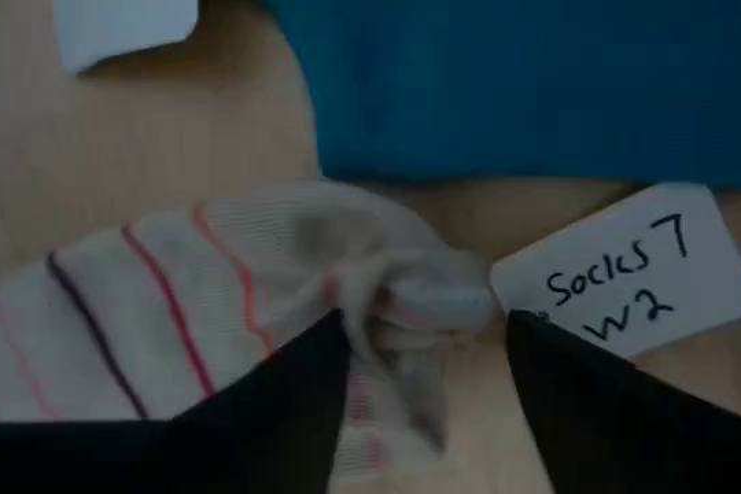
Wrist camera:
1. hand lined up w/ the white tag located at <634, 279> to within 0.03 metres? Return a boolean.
False
